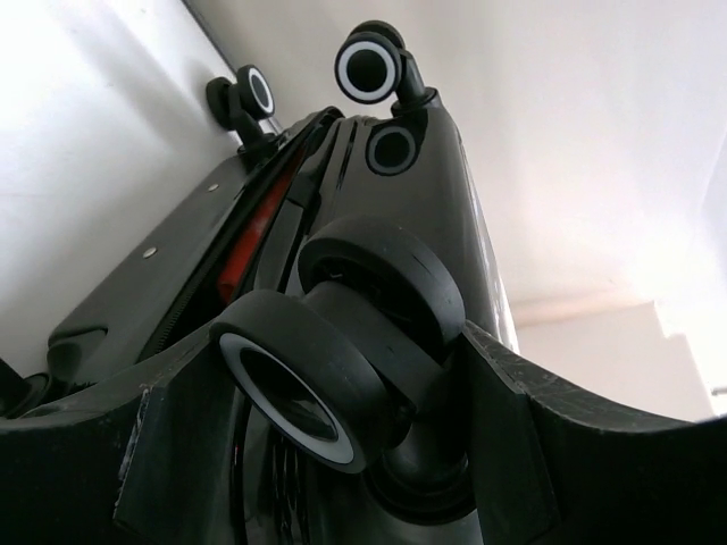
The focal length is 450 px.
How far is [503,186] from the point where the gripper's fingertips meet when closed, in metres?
0.61

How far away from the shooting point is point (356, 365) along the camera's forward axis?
10.2cm

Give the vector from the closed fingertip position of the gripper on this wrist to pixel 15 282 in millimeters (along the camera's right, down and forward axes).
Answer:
(-197, -14, 104)

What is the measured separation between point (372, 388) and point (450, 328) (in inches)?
1.21

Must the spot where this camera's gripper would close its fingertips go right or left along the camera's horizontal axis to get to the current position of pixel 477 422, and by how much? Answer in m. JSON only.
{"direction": "right", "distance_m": 0.036}

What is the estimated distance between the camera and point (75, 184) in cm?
29.9

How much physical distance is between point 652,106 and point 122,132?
1.991ft

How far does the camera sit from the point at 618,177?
2.188ft

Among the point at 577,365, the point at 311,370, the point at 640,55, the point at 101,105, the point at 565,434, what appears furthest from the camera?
the point at 577,365

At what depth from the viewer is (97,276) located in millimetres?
302

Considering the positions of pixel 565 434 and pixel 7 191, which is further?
pixel 7 191

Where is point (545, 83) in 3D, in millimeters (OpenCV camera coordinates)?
(220, -240, 541)

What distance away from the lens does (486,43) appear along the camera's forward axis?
0.50 m

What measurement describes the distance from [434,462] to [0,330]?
9.91 inches

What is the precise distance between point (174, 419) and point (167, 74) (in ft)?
1.31

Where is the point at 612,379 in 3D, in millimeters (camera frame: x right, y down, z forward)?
(495, 203, 886)

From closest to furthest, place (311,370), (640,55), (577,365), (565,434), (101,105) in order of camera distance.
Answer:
(565,434)
(311,370)
(101,105)
(640,55)
(577,365)

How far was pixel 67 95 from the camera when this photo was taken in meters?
0.30

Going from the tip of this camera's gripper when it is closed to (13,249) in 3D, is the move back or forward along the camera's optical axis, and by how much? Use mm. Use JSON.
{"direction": "forward", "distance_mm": 106}

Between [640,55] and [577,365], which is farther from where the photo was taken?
[577,365]

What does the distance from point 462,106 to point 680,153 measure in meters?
0.33

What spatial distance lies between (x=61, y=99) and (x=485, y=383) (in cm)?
33.9

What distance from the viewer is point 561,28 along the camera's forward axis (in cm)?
48.4

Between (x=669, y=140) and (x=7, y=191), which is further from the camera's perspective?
(x=669, y=140)

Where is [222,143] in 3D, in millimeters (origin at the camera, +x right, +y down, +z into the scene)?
(-150, -141, 460)

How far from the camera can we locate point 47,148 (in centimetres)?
28.5

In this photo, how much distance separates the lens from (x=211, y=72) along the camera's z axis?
0.46 metres
